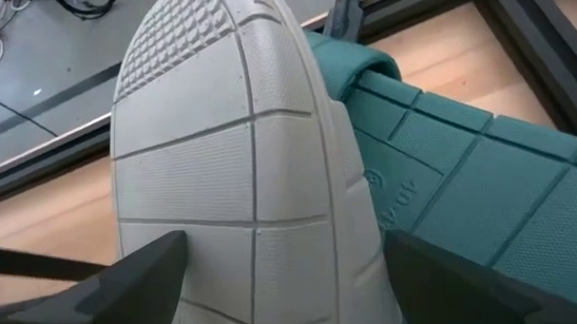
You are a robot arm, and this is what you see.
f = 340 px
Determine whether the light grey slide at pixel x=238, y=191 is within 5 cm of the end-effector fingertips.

Yes

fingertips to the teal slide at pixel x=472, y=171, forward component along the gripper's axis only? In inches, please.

That'd be 1 in.

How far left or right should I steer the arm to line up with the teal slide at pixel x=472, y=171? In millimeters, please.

68 mm right or so.

